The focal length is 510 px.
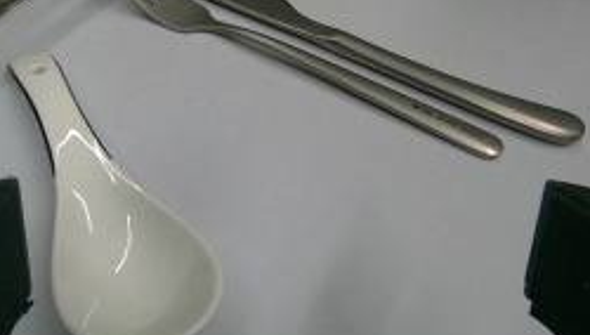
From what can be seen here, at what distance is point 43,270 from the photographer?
14.4cm

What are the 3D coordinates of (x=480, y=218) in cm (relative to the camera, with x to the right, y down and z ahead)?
(6.5, 1.8, 19.1)

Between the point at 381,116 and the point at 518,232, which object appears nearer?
the point at 518,232

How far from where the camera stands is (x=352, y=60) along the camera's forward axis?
231 mm

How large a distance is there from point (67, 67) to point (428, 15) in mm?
178

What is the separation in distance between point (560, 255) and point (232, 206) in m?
0.110

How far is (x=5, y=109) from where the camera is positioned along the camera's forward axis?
177 mm

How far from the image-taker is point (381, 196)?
0.188 meters

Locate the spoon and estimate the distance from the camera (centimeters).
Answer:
(116, 234), 15.2 centimeters

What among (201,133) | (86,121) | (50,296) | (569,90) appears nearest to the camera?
(50,296)

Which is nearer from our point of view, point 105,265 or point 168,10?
point 105,265

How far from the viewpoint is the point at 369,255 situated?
0.172m

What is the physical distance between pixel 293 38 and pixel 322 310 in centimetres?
12.9

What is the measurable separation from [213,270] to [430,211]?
8.7 centimetres

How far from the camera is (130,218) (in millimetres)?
155

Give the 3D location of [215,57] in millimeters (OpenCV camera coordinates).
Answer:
(-34, -47, 217)

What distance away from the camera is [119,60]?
0.205 m

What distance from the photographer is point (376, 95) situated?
21.5 centimetres
